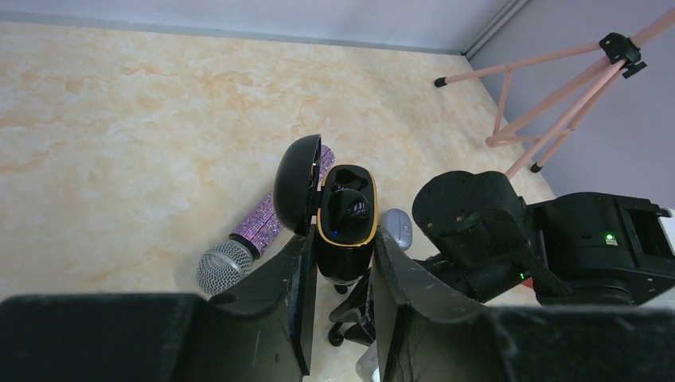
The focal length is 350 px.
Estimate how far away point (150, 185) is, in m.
0.369
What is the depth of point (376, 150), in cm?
56.9
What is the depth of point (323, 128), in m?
0.534
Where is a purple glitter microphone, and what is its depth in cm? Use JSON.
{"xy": [226, 262], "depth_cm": 32.2}
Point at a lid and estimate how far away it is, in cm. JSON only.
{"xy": [296, 179], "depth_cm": 12.0}
